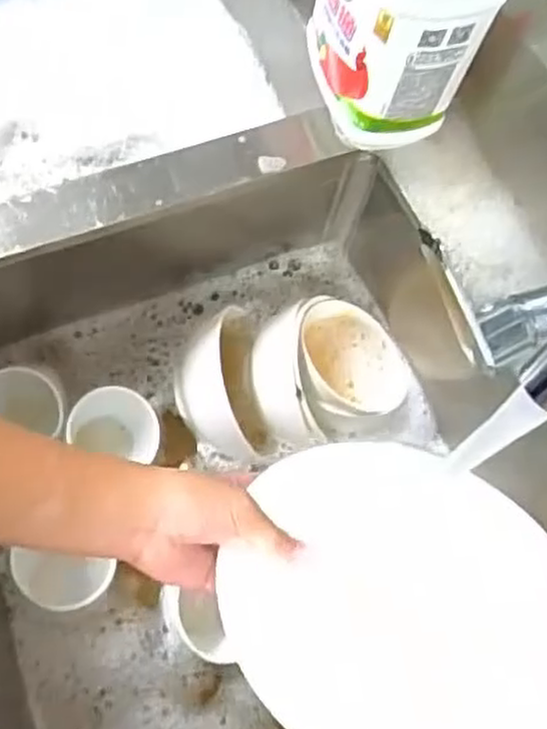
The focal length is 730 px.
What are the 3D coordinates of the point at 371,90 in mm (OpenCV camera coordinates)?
(71, -198, 507)

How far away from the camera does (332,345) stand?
71.7cm

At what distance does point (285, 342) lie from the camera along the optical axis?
66.9 cm

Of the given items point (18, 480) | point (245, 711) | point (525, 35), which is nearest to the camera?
point (18, 480)

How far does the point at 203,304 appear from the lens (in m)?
0.73

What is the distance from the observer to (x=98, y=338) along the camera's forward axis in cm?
70.4

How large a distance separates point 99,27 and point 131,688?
64.9 centimetres

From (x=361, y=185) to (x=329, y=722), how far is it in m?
0.42

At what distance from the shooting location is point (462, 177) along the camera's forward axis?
583mm

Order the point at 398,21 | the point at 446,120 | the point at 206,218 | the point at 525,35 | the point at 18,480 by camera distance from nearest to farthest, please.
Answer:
the point at 18,480 → the point at 398,21 → the point at 525,35 → the point at 446,120 → the point at 206,218

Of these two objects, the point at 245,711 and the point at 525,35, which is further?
the point at 245,711

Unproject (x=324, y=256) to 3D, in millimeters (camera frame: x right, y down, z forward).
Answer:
(51, -112, 745)

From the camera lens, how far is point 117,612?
0.63 m

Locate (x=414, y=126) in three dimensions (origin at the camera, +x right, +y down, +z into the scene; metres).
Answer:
(0.108, -0.183, 0.546)

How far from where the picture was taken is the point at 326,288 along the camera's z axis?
747 millimetres

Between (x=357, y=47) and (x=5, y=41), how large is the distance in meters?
0.45

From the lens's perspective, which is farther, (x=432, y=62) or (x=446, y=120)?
(x=446, y=120)

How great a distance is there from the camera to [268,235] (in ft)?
2.42

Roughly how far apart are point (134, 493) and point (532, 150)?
38.3 centimetres

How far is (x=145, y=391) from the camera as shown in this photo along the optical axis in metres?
0.69

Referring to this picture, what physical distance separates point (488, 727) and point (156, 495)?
194 mm

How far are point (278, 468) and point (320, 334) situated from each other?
0.25 m

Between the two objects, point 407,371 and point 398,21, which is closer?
point 398,21
